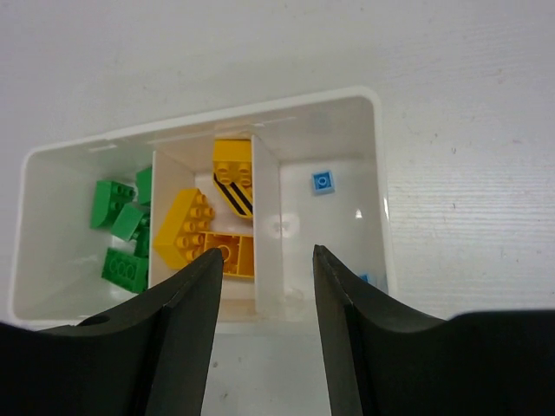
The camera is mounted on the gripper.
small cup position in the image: small cup not visible
pixel of the green legos: (118, 229)
the yellow legos at (184, 227) z distance from camera (m): 0.269
est. distance the striped lego at (233, 182) to the surface at (61, 198) (m): 0.161
the surface at (173, 20) distance from lens (m): 0.376
pixel of the thin wall: (265, 217)
